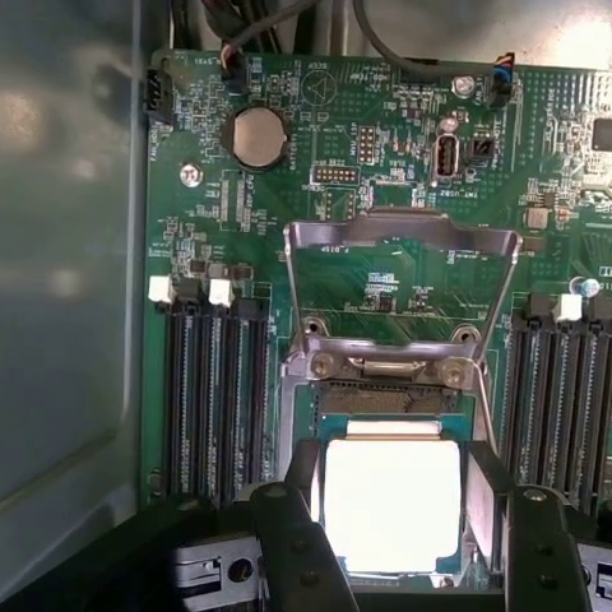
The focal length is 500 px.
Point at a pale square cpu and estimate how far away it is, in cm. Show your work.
Location: (392, 504)
Opposite edges: (392, 440), (392, 573)
Apparent span = 573 - 440 = 133 px
Actual span ≈ 3.6 cm
Depth = focal length × actual span / apparent span = 500 × 3.6 / 133 = 13.5 cm
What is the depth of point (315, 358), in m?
0.178
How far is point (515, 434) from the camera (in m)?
0.180
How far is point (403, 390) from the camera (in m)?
0.178
